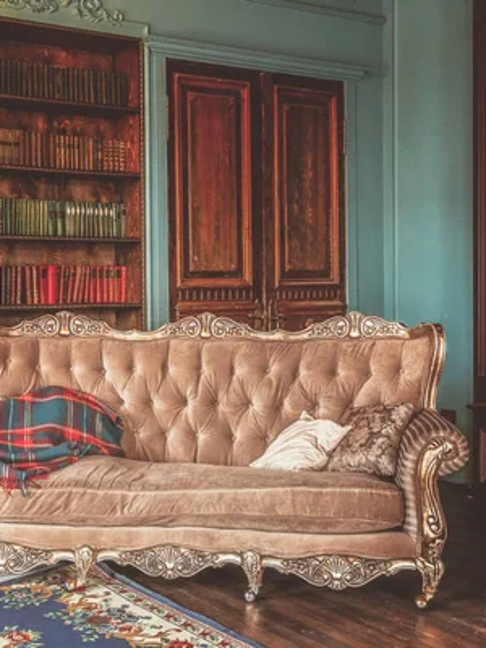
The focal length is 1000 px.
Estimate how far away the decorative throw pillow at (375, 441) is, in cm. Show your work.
Endpoints: (401, 403), (378, 477)
Actual size: about 31.5 cm
Apparent size = sqrt((401 - 378)^2 + (477 - 403)^2) = 77 px
Depth = focal length * actual size / apparent size = 1000 * 31.5 / 77 = 409.1 cm
